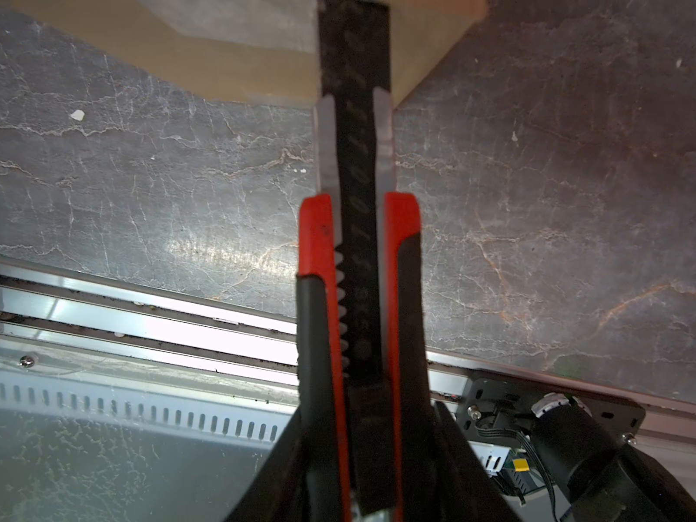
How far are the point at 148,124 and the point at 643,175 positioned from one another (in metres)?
0.400

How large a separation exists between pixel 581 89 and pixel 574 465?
260mm

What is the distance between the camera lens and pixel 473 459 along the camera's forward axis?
0.203ft

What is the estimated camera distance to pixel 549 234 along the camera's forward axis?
24.8 cm

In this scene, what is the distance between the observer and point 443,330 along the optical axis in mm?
271

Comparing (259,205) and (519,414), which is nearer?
(259,205)

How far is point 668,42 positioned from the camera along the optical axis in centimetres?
20.8

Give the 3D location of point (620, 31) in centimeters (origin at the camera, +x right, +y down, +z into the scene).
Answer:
(20.7, -16.3, 20.5)

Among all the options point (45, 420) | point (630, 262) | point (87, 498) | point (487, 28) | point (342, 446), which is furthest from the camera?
point (87, 498)

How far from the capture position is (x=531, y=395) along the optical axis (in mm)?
263

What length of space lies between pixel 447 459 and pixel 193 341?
25.9cm

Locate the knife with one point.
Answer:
[359, 271]

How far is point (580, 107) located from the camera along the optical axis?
0.220m

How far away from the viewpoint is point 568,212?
0.797 feet

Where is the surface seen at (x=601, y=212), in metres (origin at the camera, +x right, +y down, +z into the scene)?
(0.224, -0.040, 0.243)

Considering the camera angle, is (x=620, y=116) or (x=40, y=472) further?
(x=40, y=472)

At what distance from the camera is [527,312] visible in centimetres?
26.8

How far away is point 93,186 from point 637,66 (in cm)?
42.7
